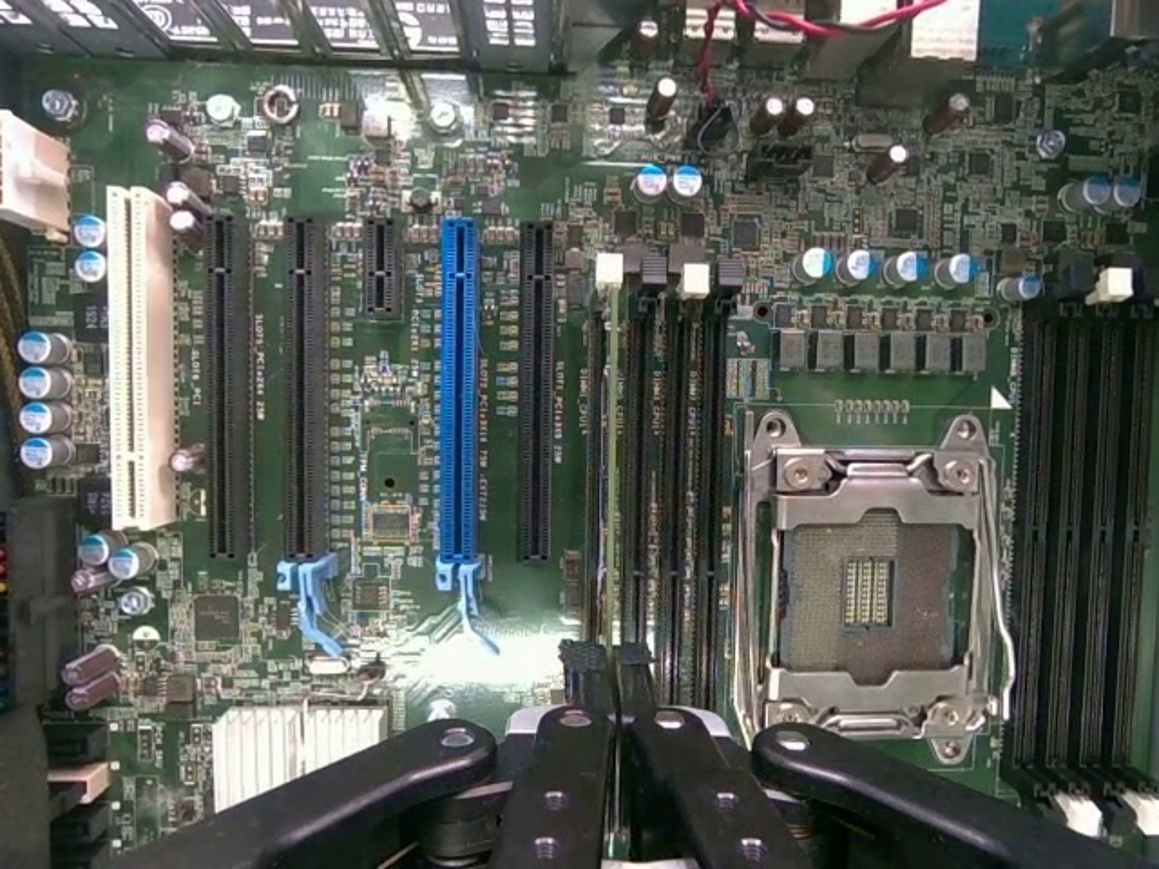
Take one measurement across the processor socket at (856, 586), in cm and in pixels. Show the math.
Actual span: about 7.7 cm
Edges: (738, 583), (1001, 591)
Span in the image = sqrt((1001 - 738)^2 + (591 - 583)^2) = 263 px
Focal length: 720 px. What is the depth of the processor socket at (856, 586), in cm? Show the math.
Depth = focal length * actual span / span in the image = 720 * 7.7 / 263 = 21.1 cm
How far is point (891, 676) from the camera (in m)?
0.205
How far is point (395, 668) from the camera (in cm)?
20.1
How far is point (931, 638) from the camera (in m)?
0.207
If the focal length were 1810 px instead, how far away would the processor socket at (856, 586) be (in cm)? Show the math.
Depth = focal length * actual span / span in the image = 1810 * 7.7 / 263 = 53.0 cm
